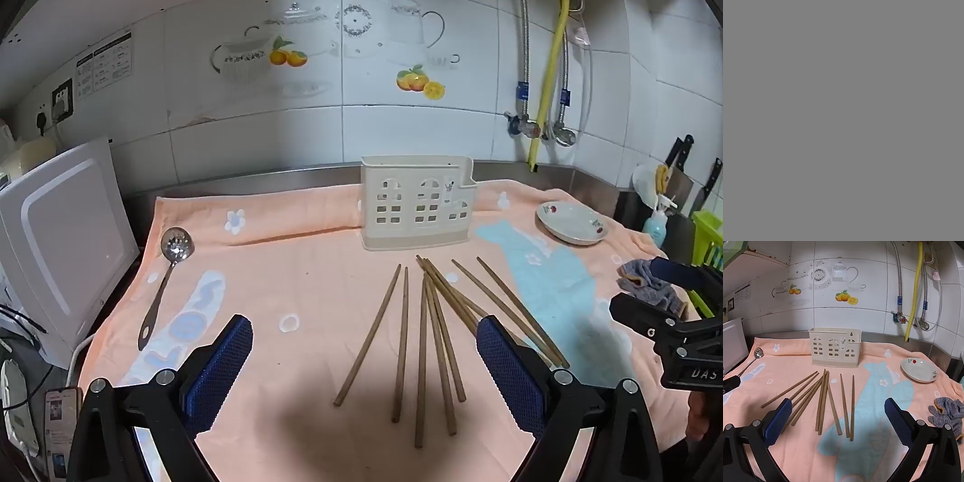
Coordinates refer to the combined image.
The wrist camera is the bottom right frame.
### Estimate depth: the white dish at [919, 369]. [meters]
roughly 0.431 meters

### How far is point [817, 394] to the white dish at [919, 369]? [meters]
roughly 0.436 meters

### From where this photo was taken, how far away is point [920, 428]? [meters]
roughly 0.055 meters

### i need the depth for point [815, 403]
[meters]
roughly 0.286 meters

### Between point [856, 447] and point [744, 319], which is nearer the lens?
point [856, 447]

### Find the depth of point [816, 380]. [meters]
roughly 0.371 meters

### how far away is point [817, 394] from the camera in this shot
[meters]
roughly 0.316 meters

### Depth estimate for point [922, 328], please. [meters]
roughly 0.417 meters

